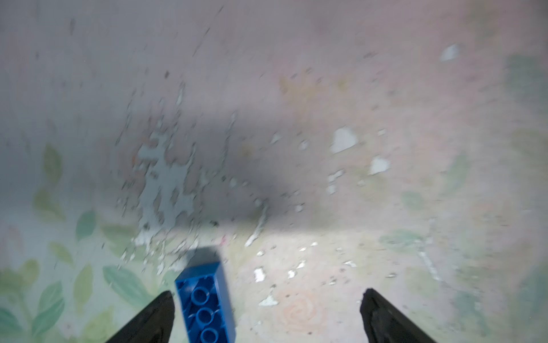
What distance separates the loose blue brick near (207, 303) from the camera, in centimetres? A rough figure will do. 15 cm
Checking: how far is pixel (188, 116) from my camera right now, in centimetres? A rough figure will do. 15 cm
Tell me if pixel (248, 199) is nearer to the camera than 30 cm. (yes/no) yes
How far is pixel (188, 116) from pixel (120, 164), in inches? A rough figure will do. 3 in
